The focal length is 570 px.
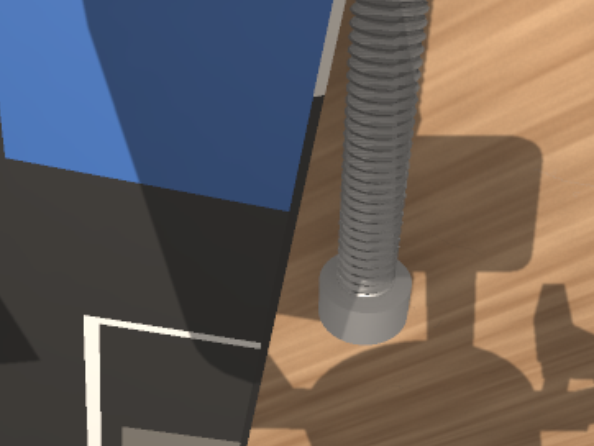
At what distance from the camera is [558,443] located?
213 mm

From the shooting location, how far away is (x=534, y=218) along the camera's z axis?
0.152m

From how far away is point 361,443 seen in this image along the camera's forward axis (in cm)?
22.2

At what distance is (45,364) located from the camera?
0.060m

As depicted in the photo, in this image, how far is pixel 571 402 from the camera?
0.198m

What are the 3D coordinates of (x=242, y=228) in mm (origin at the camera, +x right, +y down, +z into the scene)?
(-4, 0, 48)

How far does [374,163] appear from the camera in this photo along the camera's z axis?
0.125 m

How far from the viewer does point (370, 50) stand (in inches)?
4.35

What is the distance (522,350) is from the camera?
0.184 m

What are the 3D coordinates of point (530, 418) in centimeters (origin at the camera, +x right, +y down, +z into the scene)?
(8.5, 7.1, 20.5)
